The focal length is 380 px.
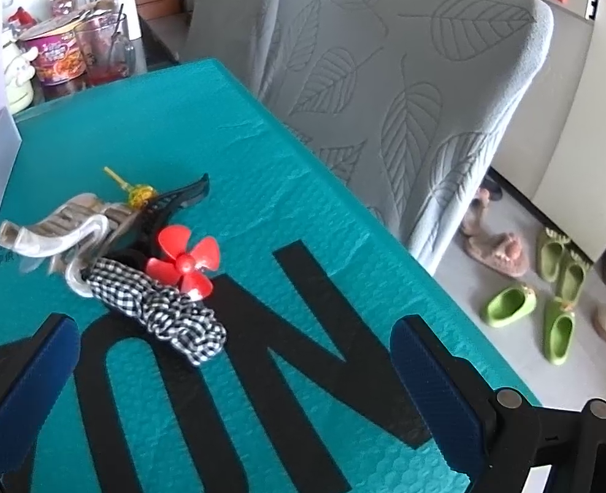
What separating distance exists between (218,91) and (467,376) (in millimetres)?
432

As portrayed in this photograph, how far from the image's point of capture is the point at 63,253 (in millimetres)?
228

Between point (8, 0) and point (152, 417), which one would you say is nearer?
point (152, 417)

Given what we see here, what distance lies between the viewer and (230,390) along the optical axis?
20.8 cm

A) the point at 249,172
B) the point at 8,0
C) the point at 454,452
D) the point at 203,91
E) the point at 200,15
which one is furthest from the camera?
the point at 200,15

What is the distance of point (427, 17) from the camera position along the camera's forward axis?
380 millimetres

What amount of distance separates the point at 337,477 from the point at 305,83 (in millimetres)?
505

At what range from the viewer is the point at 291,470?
6.86 inches

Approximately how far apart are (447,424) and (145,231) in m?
0.247

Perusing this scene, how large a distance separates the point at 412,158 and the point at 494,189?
4.052 ft

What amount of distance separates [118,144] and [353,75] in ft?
1.029

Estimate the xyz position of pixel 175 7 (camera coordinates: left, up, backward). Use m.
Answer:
(1.259, 2.513, -3.228)

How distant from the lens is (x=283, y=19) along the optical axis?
0.519m

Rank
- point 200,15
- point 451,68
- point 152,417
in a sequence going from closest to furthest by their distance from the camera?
1. point 152,417
2. point 451,68
3. point 200,15

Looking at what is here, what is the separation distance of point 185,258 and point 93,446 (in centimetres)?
13.6

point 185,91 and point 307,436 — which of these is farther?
point 185,91

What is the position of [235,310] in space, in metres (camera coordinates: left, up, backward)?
(0.044, -0.043, -0.245)

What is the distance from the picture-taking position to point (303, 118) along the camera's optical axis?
53.6 centimetres

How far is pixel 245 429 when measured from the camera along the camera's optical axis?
0.627 feet

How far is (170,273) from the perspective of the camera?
23.5cm

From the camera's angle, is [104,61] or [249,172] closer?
[249,172]

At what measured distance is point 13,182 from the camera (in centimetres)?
32.2

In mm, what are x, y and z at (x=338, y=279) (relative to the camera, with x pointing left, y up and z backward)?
(-24, -23, -259)
